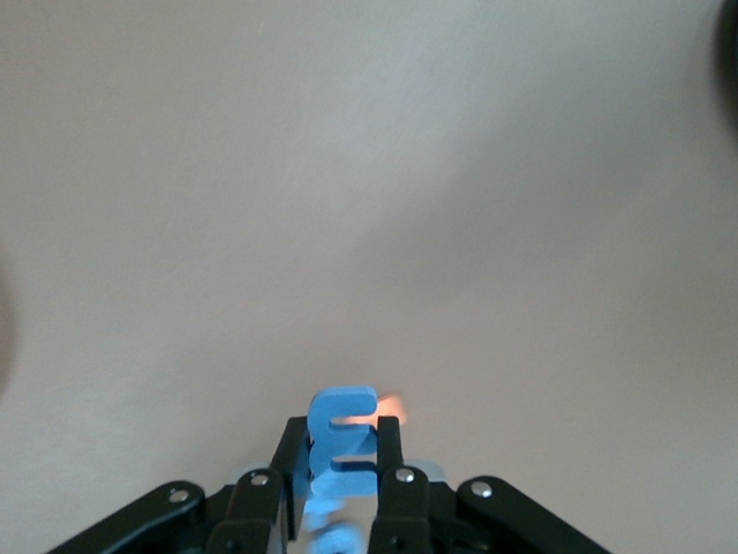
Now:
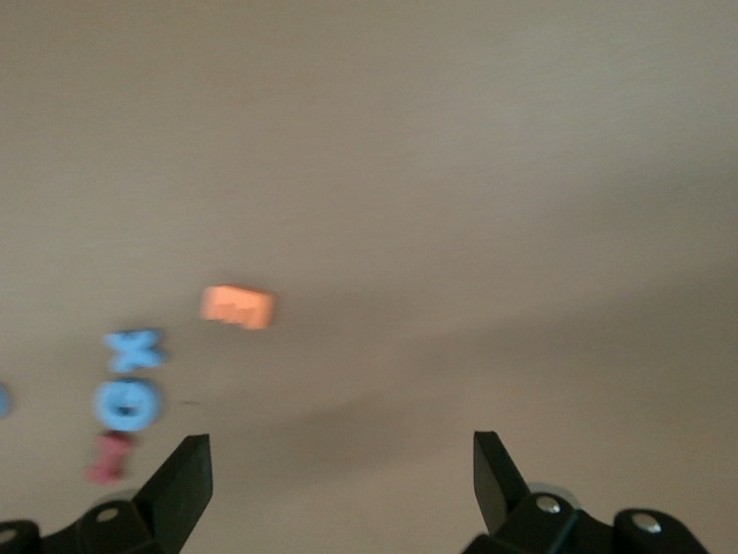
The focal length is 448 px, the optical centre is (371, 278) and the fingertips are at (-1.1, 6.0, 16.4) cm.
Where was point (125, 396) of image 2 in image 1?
[334, 543]
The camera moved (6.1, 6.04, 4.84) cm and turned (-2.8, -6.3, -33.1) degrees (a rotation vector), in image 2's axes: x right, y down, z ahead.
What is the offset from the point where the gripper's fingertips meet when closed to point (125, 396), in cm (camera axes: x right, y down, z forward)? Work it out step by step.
In image 1: (334, 543)
Lens distortion: small
With the camera's turn undone = (334, 543) rotated by (2.8, 6.3, 33.1) degrees = (254, 464)
Shift in x = 254 - 125 = 129 px
Pixels from centre = 254 - 371 = -117 px
Depth = (focal length × move right - pixels from centre × move ahead) / shift = (448 × 6.1 - (-117) × 4.84) / 129 = (2732.8 - (-566.28)) / 129 = 3299.08 / 129 = 25.6 cm
Right of the camera ≈ -14.3 cm
Down from the camera ≈ 6.8 cm
From the fingertips = (right, down, depth) - fingertips = (-14.3, 6.8, 25.6) - (-1.1, 6.0, 16.4) = (-13.2, 0.8, 9.2) cm
Between the fingers? no
